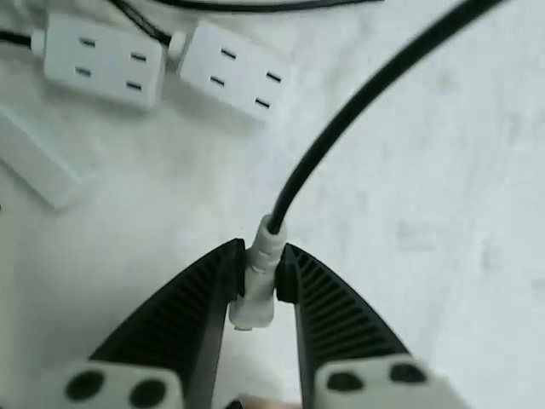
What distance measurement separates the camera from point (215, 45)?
16.7 cm

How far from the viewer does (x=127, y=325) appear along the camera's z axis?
9.1 centimetres

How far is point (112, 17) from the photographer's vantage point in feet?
0.605

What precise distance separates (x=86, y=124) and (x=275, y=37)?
0.106 metres

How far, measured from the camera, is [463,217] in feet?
0.686

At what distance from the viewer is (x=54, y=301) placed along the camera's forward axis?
0.717ft

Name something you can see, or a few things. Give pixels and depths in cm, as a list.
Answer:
- white two-prong plug (254, 294): 13.4 cm

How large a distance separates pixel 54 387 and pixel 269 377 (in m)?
0.176

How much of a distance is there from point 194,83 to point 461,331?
7.80 inches

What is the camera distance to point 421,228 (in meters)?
0.211

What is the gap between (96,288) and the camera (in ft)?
0.712

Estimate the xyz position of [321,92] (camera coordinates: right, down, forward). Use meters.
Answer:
(0.020, -0.057, 0.194)

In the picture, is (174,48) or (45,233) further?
(45,233)

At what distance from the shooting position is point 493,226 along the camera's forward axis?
0.210m

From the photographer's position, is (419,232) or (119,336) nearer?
(119,336)

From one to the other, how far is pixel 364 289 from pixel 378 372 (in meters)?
0.145

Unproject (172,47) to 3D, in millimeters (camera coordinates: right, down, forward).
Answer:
(-49, -71, 173)

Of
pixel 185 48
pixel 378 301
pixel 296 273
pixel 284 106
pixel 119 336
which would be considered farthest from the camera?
pixel 378 301
